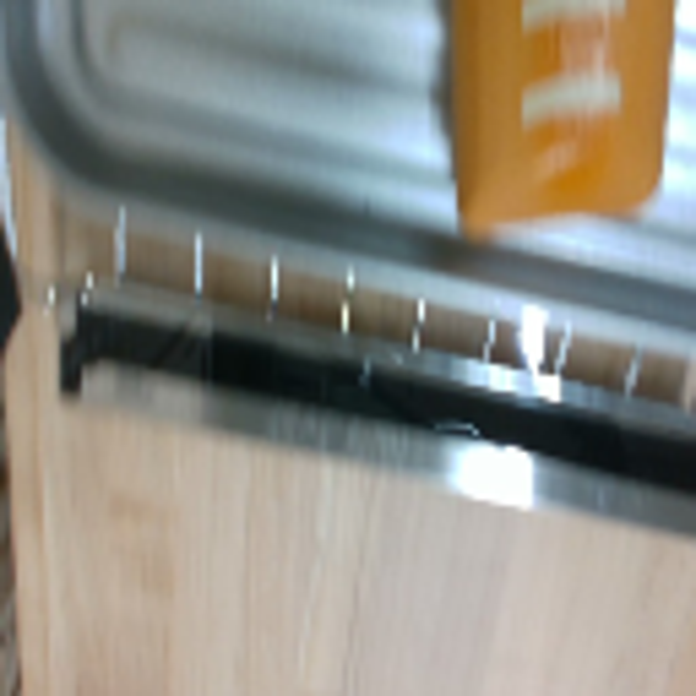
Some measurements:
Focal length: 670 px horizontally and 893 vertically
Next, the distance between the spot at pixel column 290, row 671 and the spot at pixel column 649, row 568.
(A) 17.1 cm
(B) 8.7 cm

A

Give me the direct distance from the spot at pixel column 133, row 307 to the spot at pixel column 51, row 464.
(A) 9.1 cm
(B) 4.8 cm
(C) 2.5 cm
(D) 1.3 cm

A

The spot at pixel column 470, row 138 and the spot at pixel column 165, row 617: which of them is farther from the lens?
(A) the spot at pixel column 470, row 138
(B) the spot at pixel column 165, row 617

B

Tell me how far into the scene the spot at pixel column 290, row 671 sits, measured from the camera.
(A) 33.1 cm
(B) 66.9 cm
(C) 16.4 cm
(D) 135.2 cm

A

